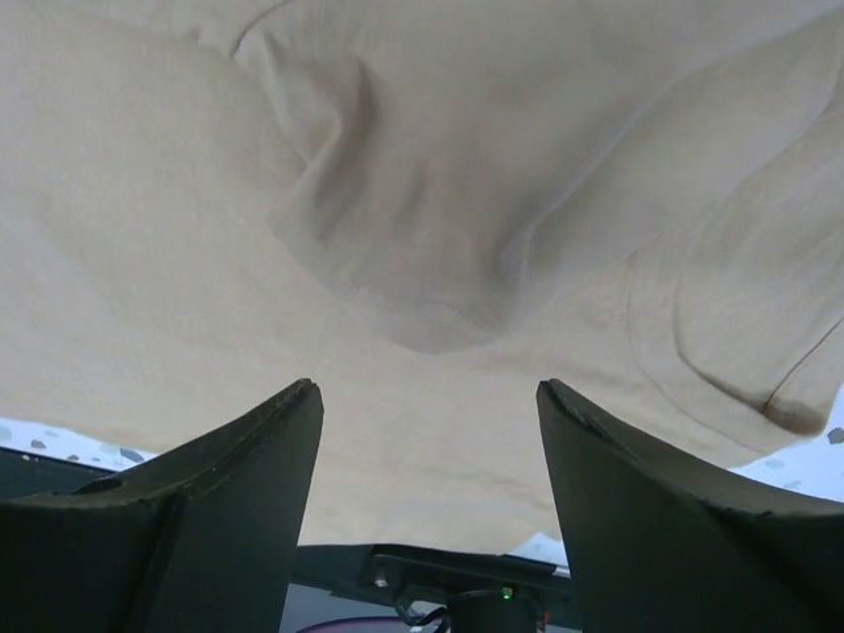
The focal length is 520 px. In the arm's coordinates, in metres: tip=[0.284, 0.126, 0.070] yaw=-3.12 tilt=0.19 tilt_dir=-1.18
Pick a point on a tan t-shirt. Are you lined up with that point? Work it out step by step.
Tan t-shirt: pixel (435, 207)
Spot straight below the gripper: (440, 265)
Error right in the picture ≈ -0.001 m
Error up in the picture ≈ 0.025 m
Picture right, in the arm's axes = (cos(yaw), sin(yaw)) = (cos(-3.12), sin(-3.12)) = (-1.000, -0.022)
Picture up, in the arm's axes = (-sin(yaw), cos(yaw)) = (0.022, -1.000)
Move = error right × picture right + error up × picture up = -0.001 × (-1.000, -0.022) + 0.025 × (0.022, -1.000) = (0.002, -0.025) m
Target = tip + move = (0.284, 0.126) + (0.002, -0.025) = (0.286, 0.101) m
Length of the move = √(0.002² + (-0.025)²) = 0.025 m
Lined up (within 0.02 m)? 0.025 ≥ 0.02, so no
